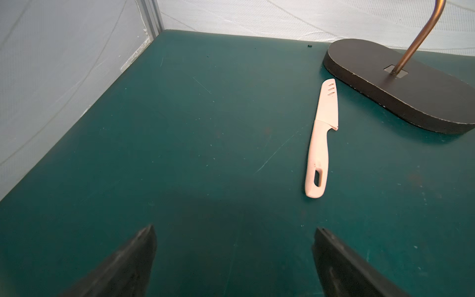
The fingertips would draw level with the pink plastic knife at (321, 138) after a forward move of 118 millimeters.
Relative to the jaws, the side-to-side position of the pink plastic knife at (321, 138) is 104 millimeters right.
On the wrist cam picture, the pink plastic knife at (321, 138) is away from where the fingers aim, vertically, by 3 millimeters up.
